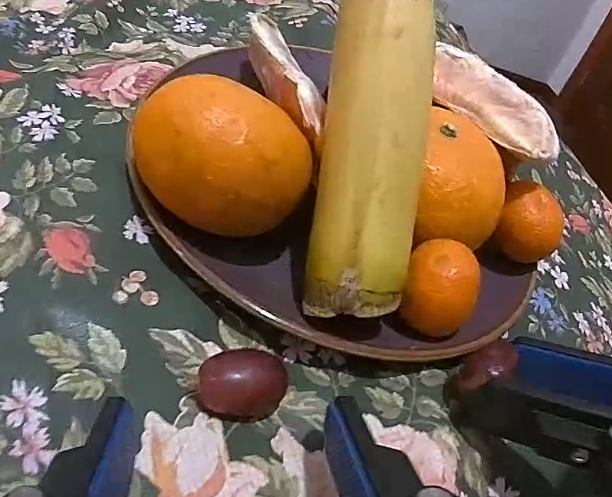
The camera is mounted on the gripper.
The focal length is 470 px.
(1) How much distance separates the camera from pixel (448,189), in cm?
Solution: Approximately 16.4 cm.
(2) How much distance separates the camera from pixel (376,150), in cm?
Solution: Approximately 13.6 cm.
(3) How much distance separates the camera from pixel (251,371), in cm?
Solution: Approximately 12.9 cm.
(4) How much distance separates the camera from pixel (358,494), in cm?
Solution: Approximately 8.5 cm.
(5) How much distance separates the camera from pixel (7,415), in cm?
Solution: Approximately 10.3 cm.
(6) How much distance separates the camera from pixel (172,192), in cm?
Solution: Approximately 14.1 cm.
